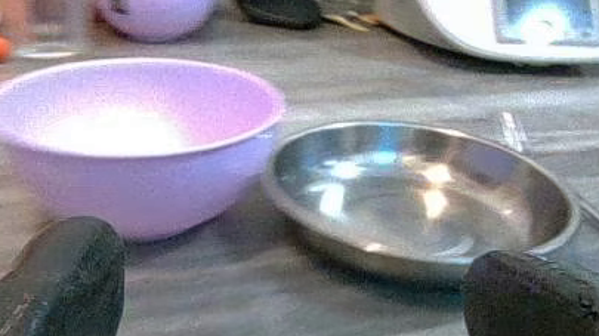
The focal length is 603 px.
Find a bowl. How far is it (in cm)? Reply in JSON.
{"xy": [129, 136], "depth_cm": 34.4}
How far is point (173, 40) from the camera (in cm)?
65.5
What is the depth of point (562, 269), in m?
0.09
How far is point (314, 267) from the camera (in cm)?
28.9
